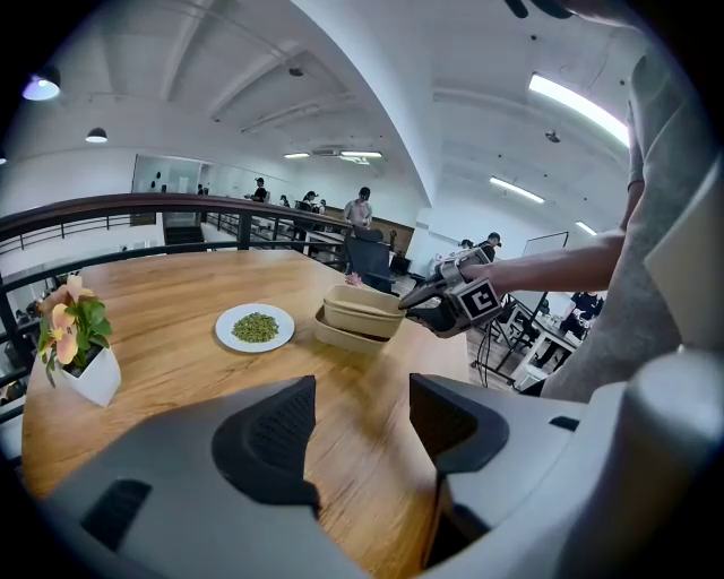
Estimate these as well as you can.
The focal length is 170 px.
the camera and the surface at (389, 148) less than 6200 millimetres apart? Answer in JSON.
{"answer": true}
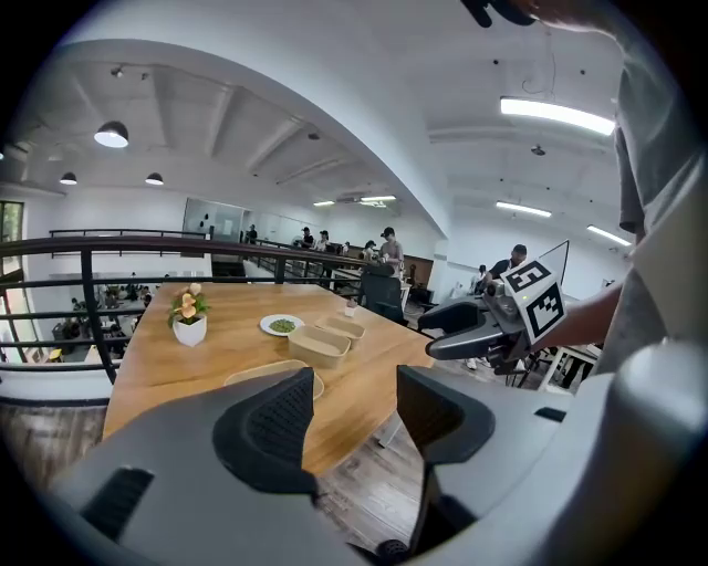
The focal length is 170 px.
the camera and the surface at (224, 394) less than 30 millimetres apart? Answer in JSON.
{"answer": false}
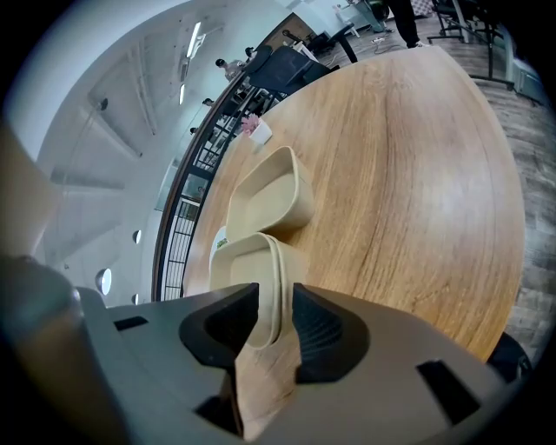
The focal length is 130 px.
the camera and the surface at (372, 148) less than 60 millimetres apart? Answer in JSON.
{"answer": false}
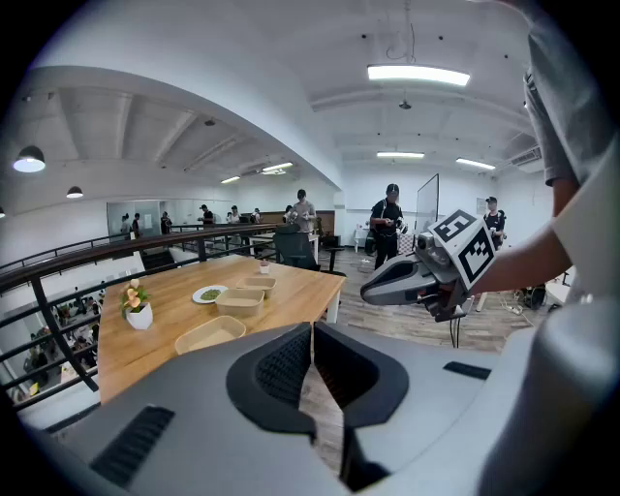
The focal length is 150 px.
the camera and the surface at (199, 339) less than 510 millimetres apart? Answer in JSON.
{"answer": true}
